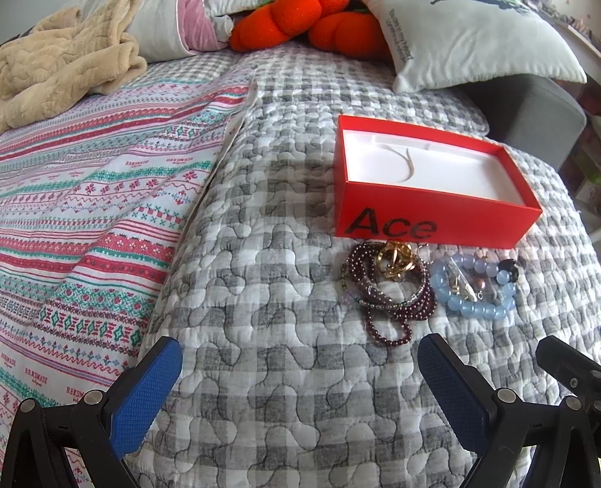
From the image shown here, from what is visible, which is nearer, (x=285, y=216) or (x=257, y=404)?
(x=257, y=404)

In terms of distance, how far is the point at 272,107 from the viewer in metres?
0.344

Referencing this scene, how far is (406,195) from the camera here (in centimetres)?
17.4

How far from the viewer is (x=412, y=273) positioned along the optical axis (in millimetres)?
198

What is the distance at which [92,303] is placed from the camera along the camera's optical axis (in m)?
0.219

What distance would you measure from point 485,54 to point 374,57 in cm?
28.1

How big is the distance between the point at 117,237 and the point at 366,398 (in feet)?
0.922

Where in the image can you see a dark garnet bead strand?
(412, 311)

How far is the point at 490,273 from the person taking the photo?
192 millimetres

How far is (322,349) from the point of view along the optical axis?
163 mm

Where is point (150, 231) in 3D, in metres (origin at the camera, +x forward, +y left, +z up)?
(0.270, 0.166, 0.023)

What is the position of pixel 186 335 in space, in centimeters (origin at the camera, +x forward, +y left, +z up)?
(16.9, 7.8, -5.6)

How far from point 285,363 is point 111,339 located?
0.171 m

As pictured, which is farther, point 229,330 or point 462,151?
point 462,151

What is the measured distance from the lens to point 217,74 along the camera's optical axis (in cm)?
55.3

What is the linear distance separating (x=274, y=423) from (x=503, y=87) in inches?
22.79

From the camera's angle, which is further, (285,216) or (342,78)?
(342,78)

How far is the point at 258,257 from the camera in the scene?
0.203 meters
